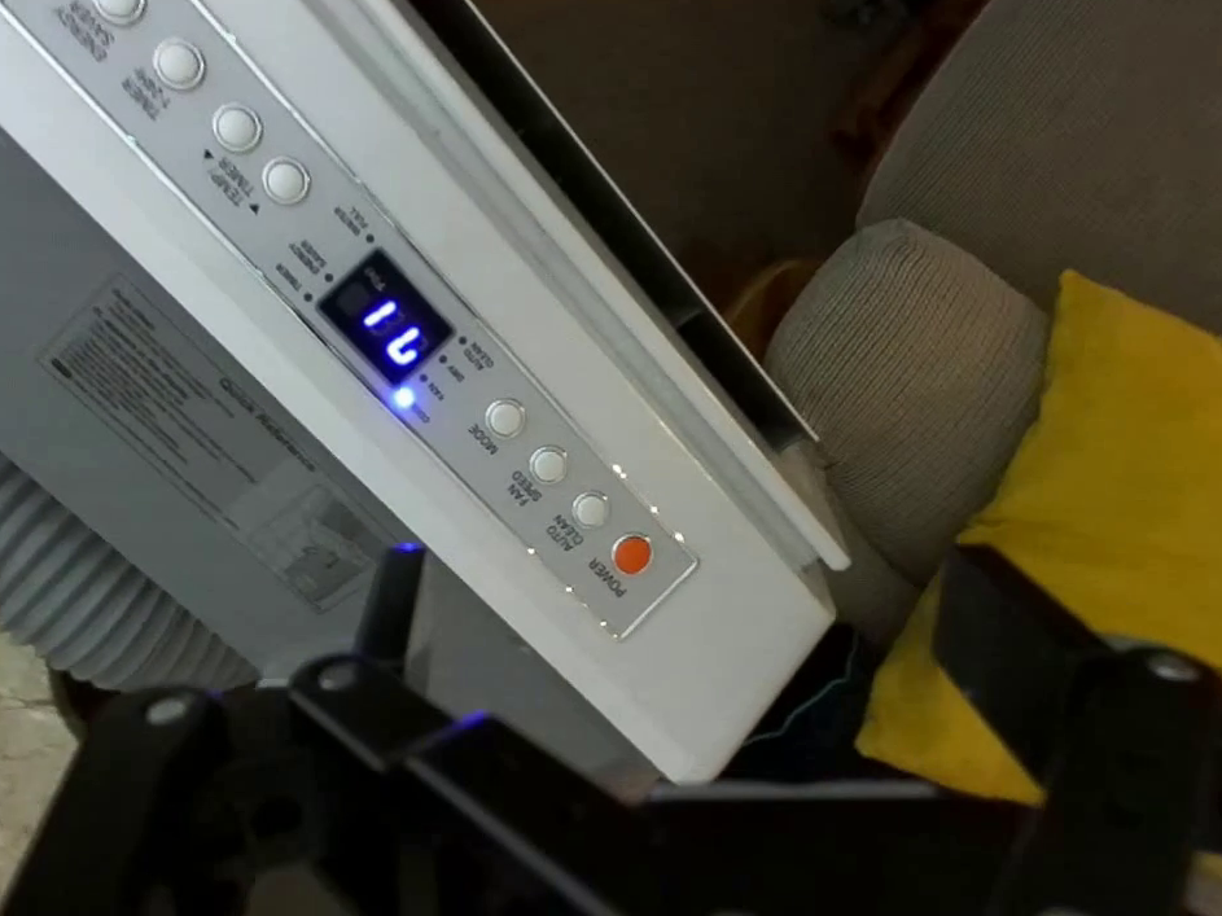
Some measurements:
Q: If the orange POWER button at (634, 551) rolls and bumps the dark square display, does the dark square display get pushed left or right as the camera sees it?
A) right B) left
A: B)
Q: If the image were spun a whole turn in its own plane, would the dark square display lie to the left or right of the orange POWER button at (634, 551)?
A) right B) left
A: B)
Q: Which side of the photo is the yellow cloth pillow at (1157, 512) on, left or right?
A) right B) left
A: A)
Q: In a 1x2 grid whose cells are indexed by increasing x, which cell contains the yellow cloth pillow at (1157, 512), column 1 or column 0?
A) column 0 B) column 1
A: B)
